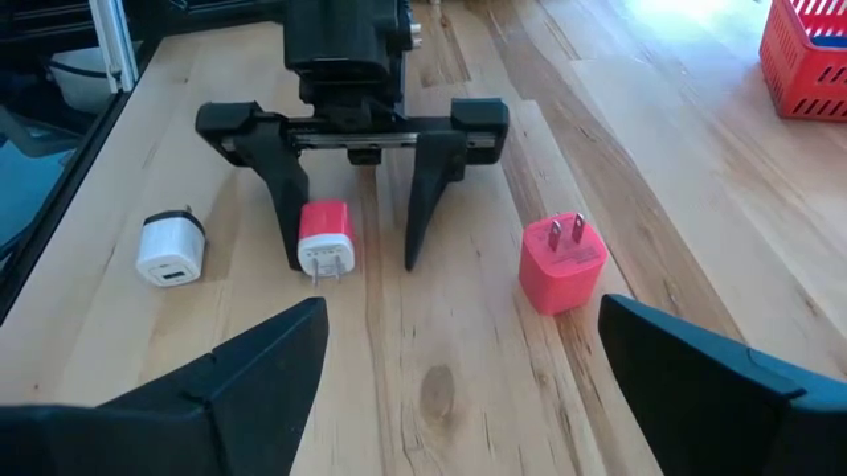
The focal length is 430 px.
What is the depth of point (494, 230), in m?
0.26
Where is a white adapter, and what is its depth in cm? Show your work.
Pixel: (168, 263)
Opposite edges: (170, 210), (170, 286)
Apparent size = 286 - 210 = 76 px
Actual size ~ 4.5 cm
Distance from the camera = focal length * actual size / apparent size = 430 * 4.5 / 76 = 25.5 cm
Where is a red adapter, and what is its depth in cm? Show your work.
Pixel: (563, 257)
Opposite edges: (547, 218), (576, 306)
Apparent size = sqrt((576 - 547)**2 + (306 - 218)**2) = 93 px
Actual size ~ 4.8 cm
Distance from the camera = focal length * actual size / apparent size = 430 * 4.8 / 93 = 22.2 cm
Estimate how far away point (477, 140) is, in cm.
25.8
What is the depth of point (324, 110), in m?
0.24
